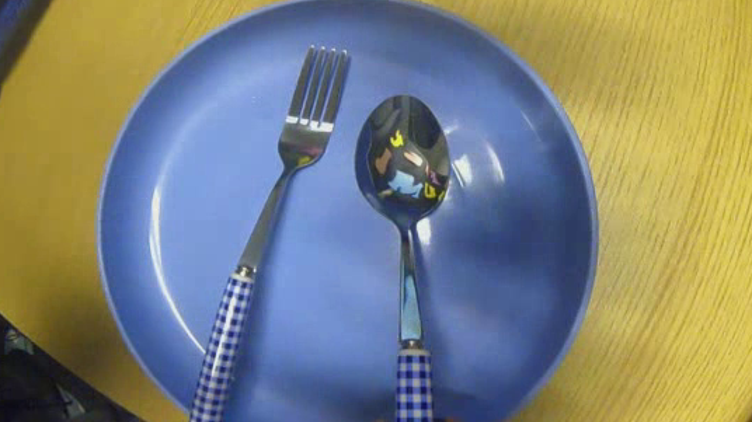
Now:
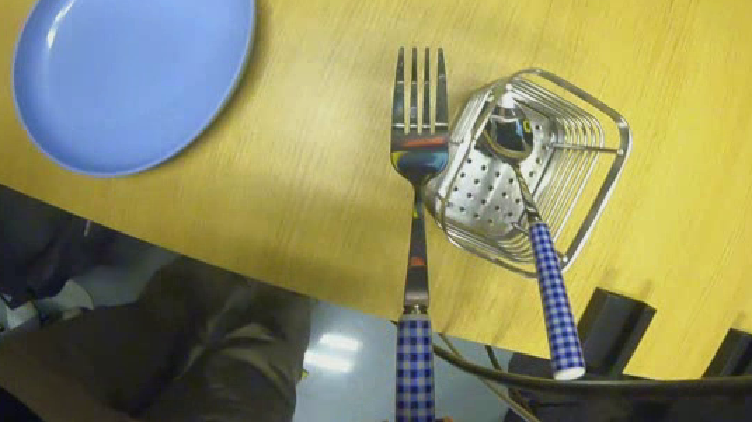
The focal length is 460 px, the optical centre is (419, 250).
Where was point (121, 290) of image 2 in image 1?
hidden
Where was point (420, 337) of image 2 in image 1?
moved
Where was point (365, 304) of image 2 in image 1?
out of view
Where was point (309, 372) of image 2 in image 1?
out of view
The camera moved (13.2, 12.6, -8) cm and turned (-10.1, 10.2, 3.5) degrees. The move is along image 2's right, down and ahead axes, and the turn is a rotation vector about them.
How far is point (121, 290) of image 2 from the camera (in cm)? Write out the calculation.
Match in image 1: hidden, so can't triangulate
Depth by eye ≈ 87.4 cm
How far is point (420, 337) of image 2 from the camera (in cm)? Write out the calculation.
Match in image 1: it moved, so can't triangulate
Depth by eye ≈ 14.4 cm
